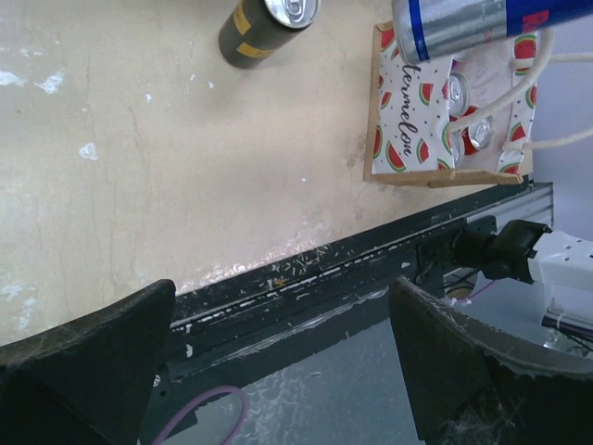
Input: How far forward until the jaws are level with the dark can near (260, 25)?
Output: approximately 26.1 centimetres
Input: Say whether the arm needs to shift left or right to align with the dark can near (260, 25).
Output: left
